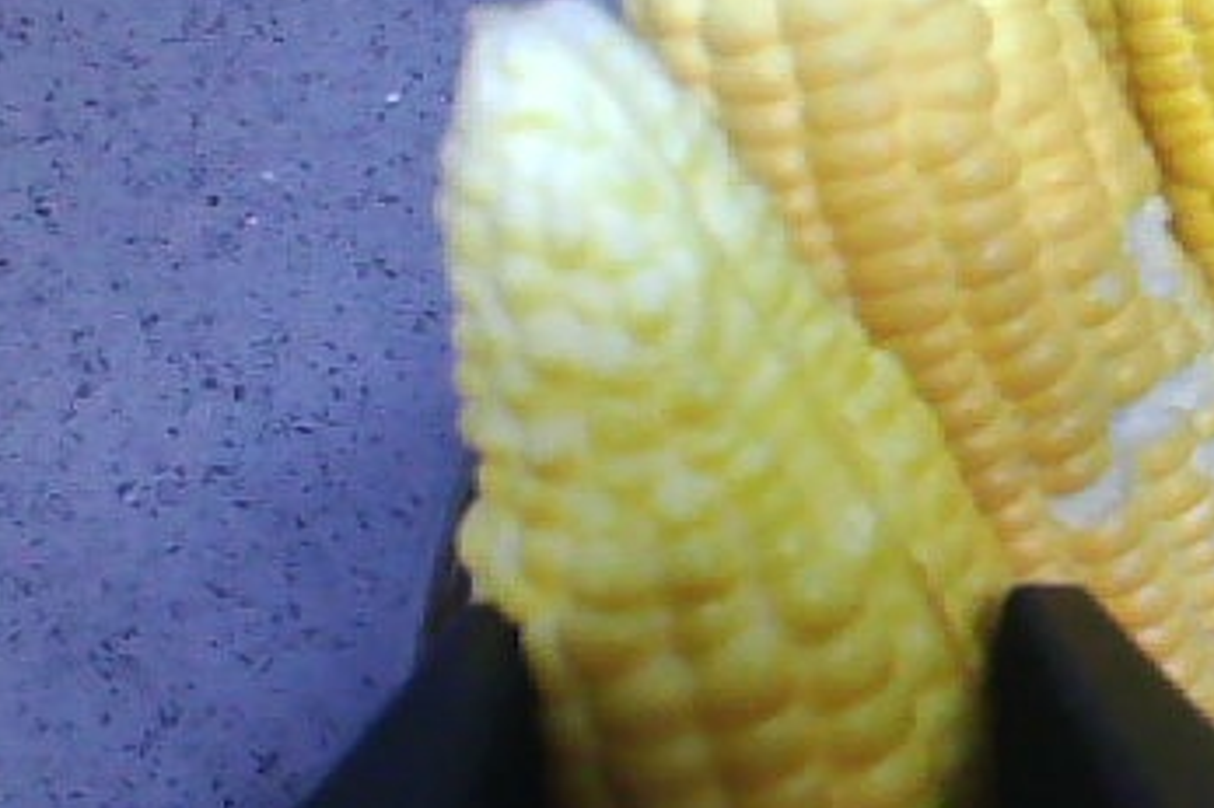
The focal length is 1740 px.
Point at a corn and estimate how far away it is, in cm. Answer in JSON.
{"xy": [746, 564], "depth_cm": 10.5}
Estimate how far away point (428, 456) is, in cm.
30.6
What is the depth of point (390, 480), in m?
0.303
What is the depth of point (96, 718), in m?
0.281
